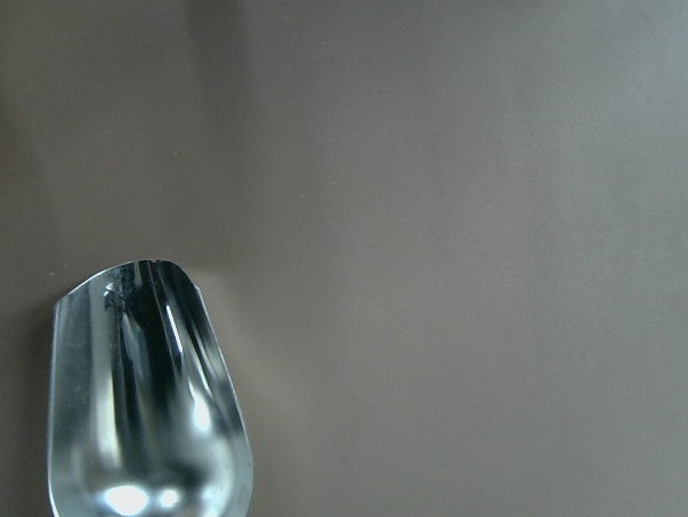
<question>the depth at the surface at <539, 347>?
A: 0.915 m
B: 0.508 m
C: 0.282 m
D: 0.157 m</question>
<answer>C</answer>
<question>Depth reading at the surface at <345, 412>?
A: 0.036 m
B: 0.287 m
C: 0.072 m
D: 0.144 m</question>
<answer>B</answer>
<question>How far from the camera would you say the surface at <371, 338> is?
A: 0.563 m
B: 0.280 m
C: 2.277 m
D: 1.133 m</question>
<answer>B</answer>
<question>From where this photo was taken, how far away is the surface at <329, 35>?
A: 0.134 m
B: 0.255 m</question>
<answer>B</answer>
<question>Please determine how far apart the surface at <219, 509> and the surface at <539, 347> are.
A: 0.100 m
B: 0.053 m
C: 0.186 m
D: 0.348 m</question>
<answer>C</answer>
